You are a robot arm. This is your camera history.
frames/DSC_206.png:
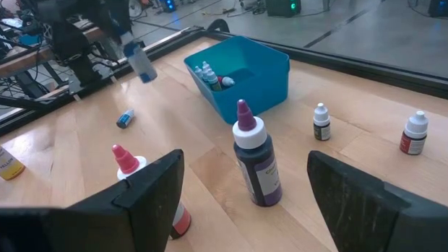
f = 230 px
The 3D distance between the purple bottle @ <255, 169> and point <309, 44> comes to 244.9 cm.
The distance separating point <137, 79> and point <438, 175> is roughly 63.2 cm.
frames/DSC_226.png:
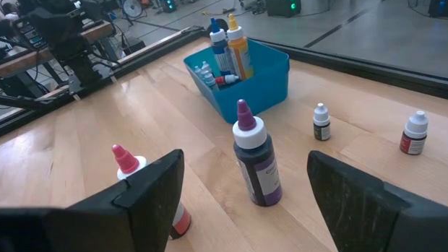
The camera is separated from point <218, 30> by 39.4 cm.
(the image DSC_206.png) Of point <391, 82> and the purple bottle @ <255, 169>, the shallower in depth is the purple bottle @ <255, 169>.
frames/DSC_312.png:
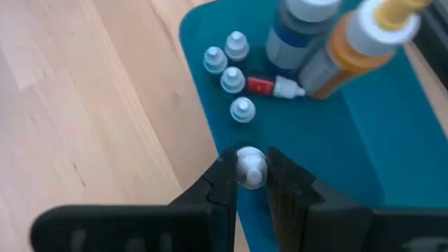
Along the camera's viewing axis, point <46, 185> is 19.8 cm out.
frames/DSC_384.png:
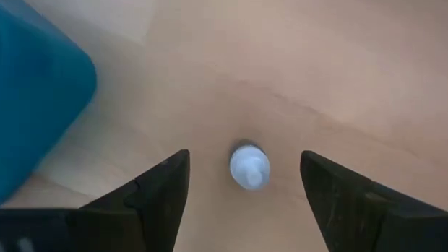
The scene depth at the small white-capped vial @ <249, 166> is 10.9 cm.
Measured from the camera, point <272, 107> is 13.4 cm away.
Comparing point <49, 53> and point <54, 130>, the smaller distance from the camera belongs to point <49, 53>.
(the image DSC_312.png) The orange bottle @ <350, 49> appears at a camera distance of 12.2 cm.
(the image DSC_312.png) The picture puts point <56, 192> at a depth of 19.7 cm.
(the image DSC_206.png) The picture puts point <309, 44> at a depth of 233.5 cm.
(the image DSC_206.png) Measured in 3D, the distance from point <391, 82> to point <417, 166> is 15.0 cm.
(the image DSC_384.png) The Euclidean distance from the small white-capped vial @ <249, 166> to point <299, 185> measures 4.5 cm.
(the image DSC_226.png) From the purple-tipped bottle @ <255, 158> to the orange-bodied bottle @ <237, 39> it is 27.5 cm.
